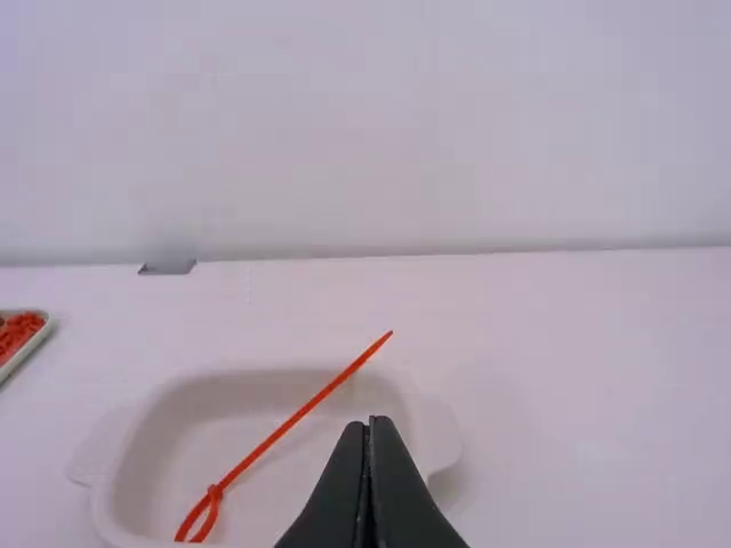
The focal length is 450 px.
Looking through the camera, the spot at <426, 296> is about 50 cm away.
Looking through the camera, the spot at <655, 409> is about 35 cm away.
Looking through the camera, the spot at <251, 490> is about 30 cm away.
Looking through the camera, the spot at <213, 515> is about 28 cm away.
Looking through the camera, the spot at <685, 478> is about 30 cm away.
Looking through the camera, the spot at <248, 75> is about 50 cm away.
